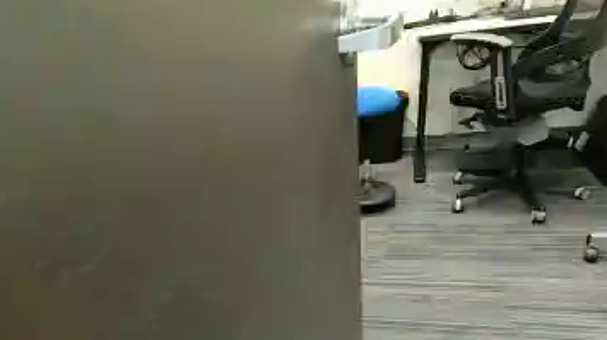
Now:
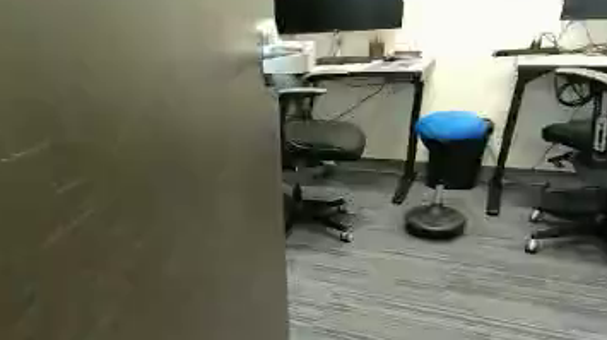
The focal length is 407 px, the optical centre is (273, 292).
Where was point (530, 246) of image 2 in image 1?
[457, 206]
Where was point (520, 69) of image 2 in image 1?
[422, 40]
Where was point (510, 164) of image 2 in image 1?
[428, 132]
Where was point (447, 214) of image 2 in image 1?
[377, 187]
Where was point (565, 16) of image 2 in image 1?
out of view
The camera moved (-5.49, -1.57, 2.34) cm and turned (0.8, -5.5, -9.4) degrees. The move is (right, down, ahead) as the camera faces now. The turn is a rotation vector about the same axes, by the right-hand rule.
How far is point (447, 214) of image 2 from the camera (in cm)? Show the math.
Match in image 1: (377, 187)
Lens distortion: small
Corrected for the turn = (377, 187) rotated by (-0.8, 5.5, 9.4) degrees = (435, 212)
Parallax in x = 435 - 447 = -12 px
Pixels from centre = 435 - 273 = 162 px
Depth = (focal length · move right - pixels from centre · move ahead) / parallax = (407 · (-5.49) - 162 · 2.34) / (-12) = (-2234.43 - 379.08) / (-12) = -2613.51 / (-12) = 217.8 cm
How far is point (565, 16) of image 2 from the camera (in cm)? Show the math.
Match in image 1: out of view, so can't triangulate
Depth by eye ≈ 206.6 cm
